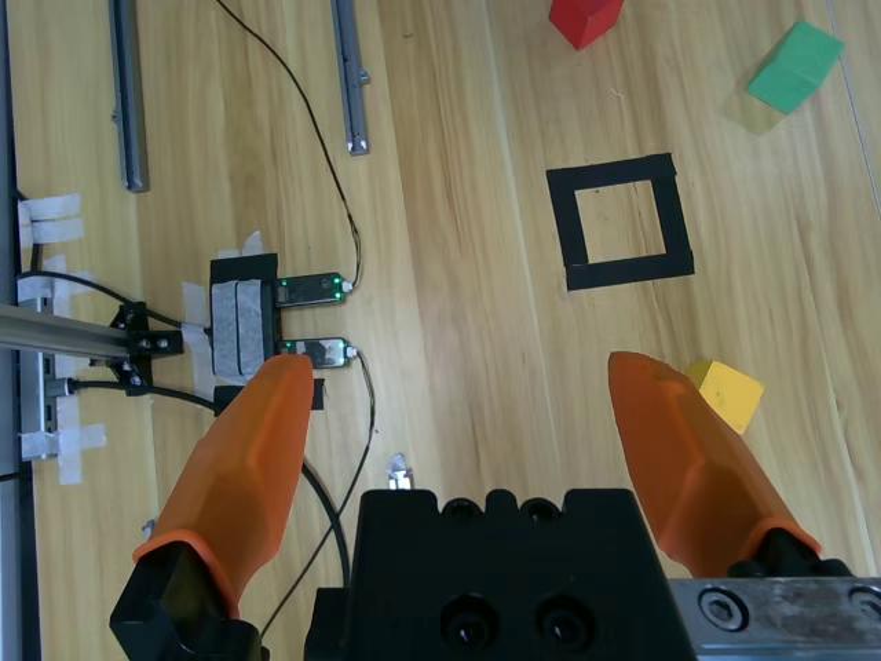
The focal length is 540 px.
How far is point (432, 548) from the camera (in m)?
0.07
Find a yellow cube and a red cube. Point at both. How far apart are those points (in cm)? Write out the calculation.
Yellow cube: at (730, 391), depth ~ 37.8 cm
Red cube: at (582, 21), depth ~ 42.3 cm
Gap in the image plane ~ 30.3 cm
Depth gap = 42.3 - 37.8 = 4.5 cm
Total distance = sqrt(gap in the image plane**2 + depth gap**2) = sqrt(30.3**2 + 4.5**2) = 30.6 cm
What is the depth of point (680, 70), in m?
0.45
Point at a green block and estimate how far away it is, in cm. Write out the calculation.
Pixel: (808, 51)
Edge pixels: (775, 52), (818, 84)
Size in pixels = sqrt((818 - 775)**2 + (84 - 52)**2) = 54 px
Real size ~ 4.0 cm
Depth = focal length * real size / size in pixels = 540 * 4.0 / 54 = 40.0 cm
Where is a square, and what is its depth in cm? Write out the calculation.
Pixel: (655, 168)
Edge pixels: (557, 231), (681, 213)
Size in pixels = sqrt((681 - 557)**2 + (231 - 213)**2) = 125 px
Real size ~ 10.1 cm
Depth = focal length * real size / size in pixels = 540 * 10.1 / 125 = 43.6 cm
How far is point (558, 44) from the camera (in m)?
0.45
